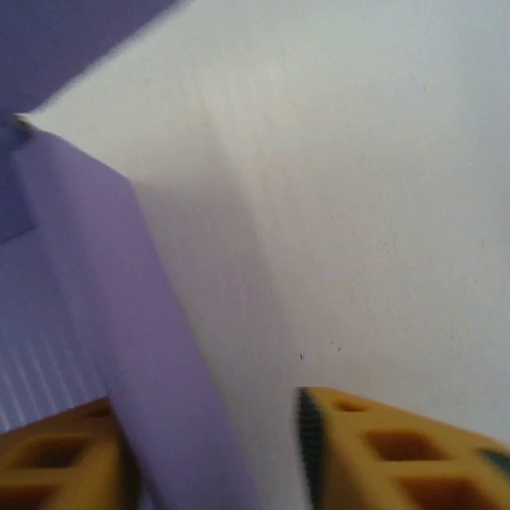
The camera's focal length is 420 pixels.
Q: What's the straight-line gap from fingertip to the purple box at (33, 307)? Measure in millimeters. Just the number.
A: 56
